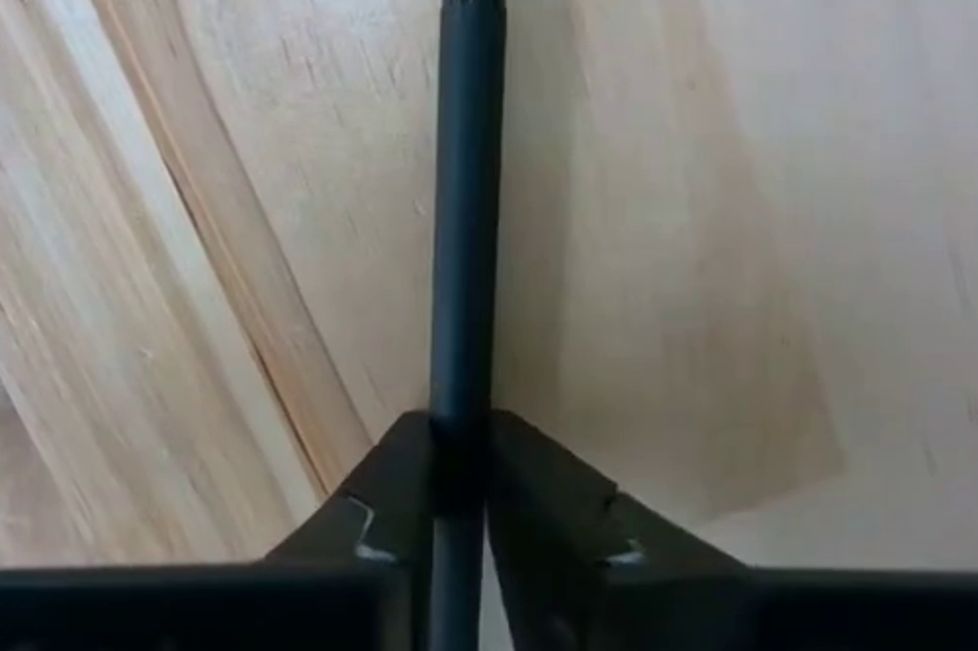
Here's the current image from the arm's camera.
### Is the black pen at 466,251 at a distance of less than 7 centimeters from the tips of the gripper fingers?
yes

